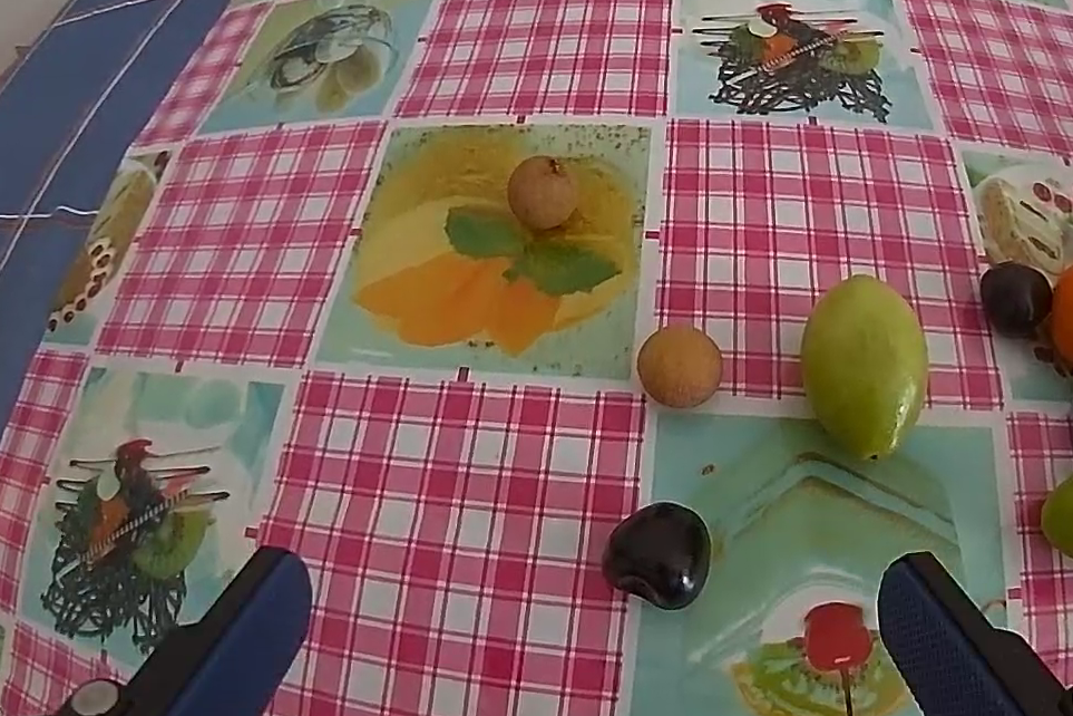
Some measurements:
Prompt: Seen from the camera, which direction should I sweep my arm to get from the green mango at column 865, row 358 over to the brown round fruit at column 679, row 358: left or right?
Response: left

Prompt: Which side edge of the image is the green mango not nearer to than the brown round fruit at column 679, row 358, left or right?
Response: left

